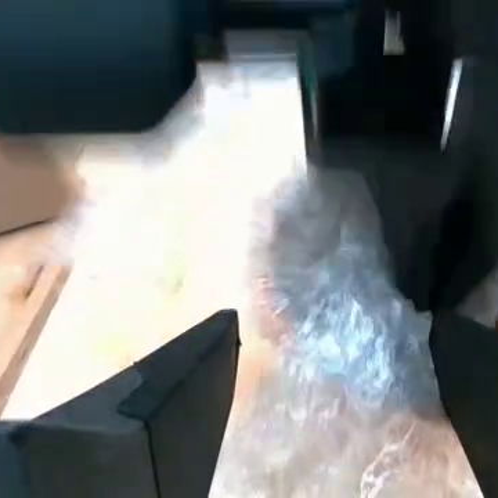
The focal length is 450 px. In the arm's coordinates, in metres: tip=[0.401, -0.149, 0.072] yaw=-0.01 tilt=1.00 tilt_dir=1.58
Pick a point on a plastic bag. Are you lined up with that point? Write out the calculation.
Plastic bag: pixel (298, 433)
Where the gripper would land, going straight down: (333, 421)
Gap right in the picture ≈ -0.013 m
Gap up in the picture ≈ -0.004 m
Picture right, in the arm's axes = (cos(yaw), sin(yaw)) = (cos(-0.01), sin(-0.01)) = (1.000, -0.010)
Picture up, in the arm's axes = (-sin(yaw), cos(yaw)) = (0.010, 1.000)
Move = gap right × picture right + gap up × picture up = -0.013 × (1.000, -0.010) + (-0.004) × (0.010, 1.000) = (-0.013, -0.004) m
Target = tip + move = (0.401, -0.149) + (-0.013, -0.004) = (0.388, -0.153) m
Length of the move = √((-0.013)² + (-0.004)²) = 0.014 m
Lined up (within 0.02 m)? 0.014 < 0.02, so yes
